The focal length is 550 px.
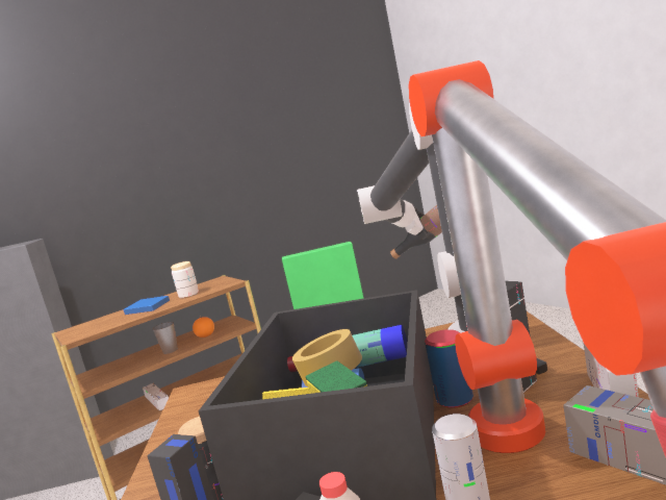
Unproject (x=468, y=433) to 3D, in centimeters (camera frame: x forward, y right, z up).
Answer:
(63.7, 15.8, -21.3)

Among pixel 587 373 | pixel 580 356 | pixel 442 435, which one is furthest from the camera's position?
pixel 580 356

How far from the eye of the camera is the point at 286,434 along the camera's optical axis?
0.75 meters

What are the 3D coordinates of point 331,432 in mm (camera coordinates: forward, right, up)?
(735, -2, -245)

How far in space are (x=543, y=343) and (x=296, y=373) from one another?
1.687ft

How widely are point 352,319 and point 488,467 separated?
413 millimetres

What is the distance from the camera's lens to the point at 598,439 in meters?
0.73

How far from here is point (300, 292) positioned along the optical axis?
2310 mm

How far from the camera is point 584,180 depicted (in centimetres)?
41.9

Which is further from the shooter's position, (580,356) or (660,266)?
(580,356)

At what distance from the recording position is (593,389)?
2.550ft

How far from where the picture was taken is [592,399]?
75.3cm

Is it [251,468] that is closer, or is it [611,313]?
[611,313]

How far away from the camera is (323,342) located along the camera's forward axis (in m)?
0.96

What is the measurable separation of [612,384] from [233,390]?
1.839 feet

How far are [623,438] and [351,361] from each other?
1.288 feet

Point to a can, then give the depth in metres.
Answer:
(446, 370), 0.934 metres

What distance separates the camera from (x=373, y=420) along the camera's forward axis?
2.366ft
